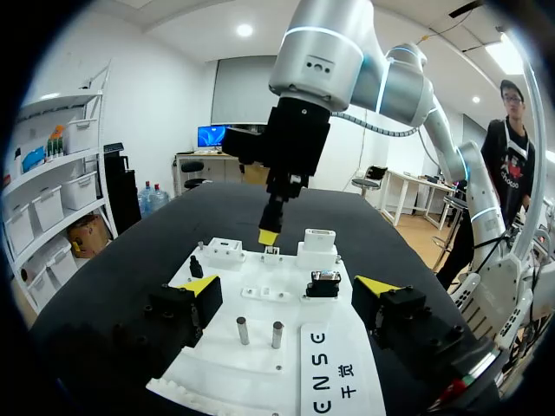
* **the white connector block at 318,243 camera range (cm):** 26
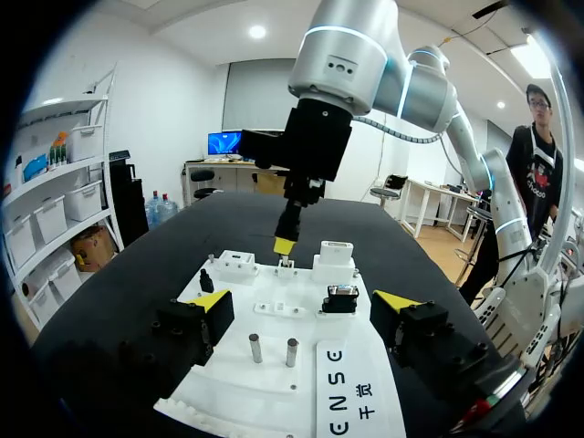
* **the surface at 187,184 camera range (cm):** 234
